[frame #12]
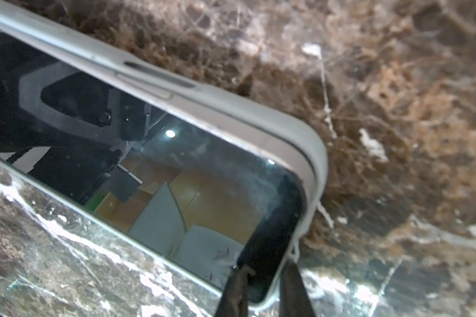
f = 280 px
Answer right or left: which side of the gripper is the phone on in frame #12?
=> Left
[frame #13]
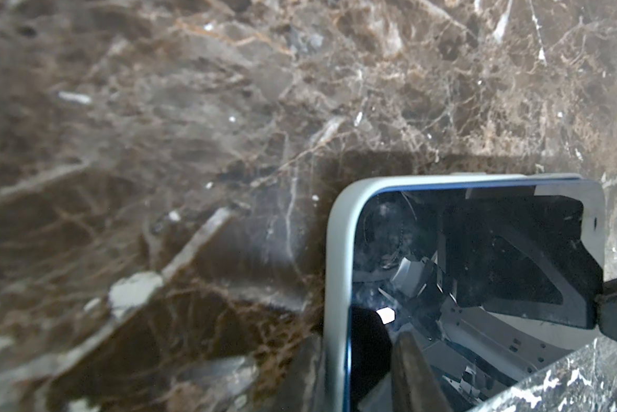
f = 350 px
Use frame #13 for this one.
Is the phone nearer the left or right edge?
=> Right
